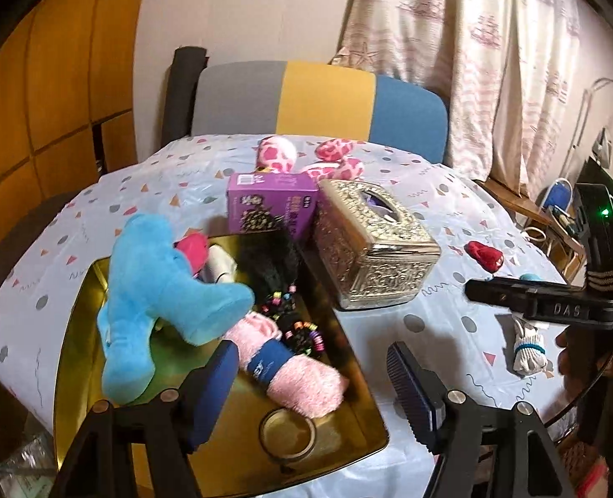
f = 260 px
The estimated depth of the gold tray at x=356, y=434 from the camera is 17.9 centimetres.
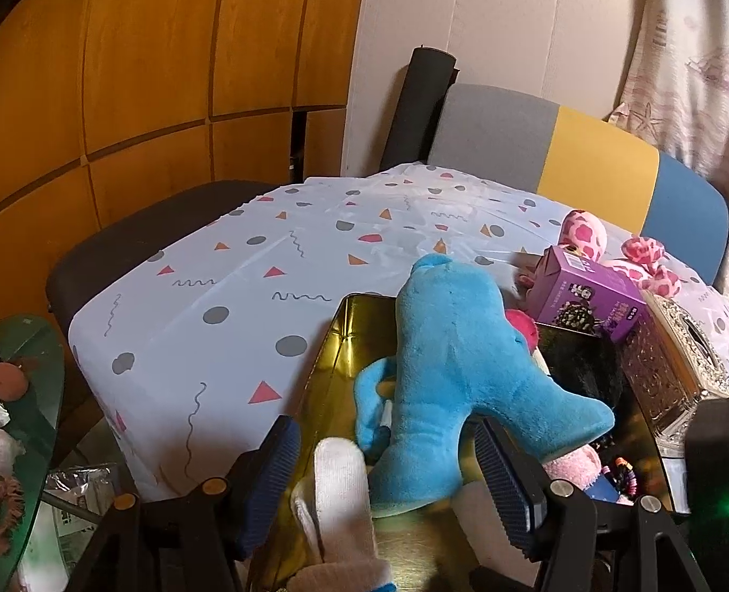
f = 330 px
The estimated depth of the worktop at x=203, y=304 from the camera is 34.9 centimetres.
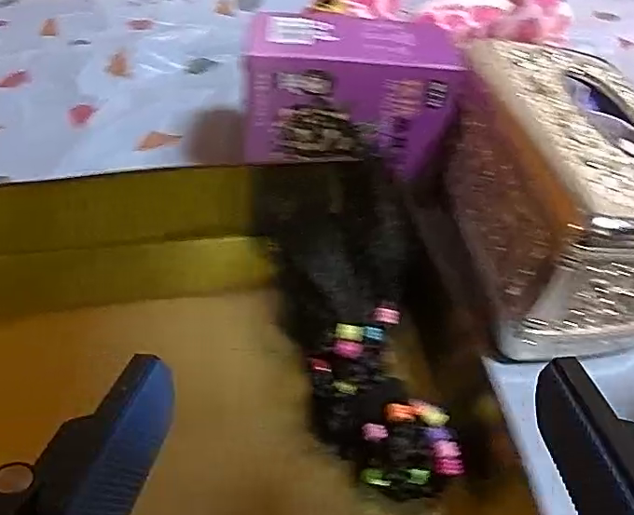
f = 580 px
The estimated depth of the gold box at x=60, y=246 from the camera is 30.4 centimetres.
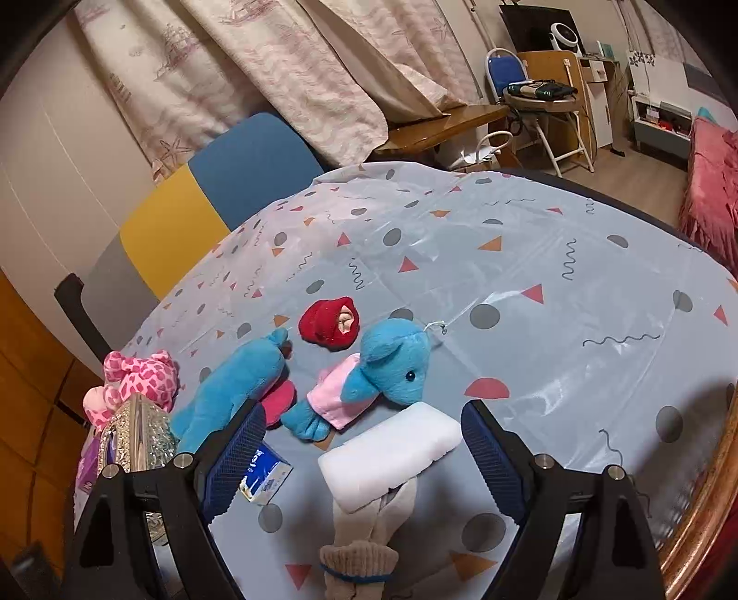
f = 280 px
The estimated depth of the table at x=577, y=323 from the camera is 20.1 centimetres.
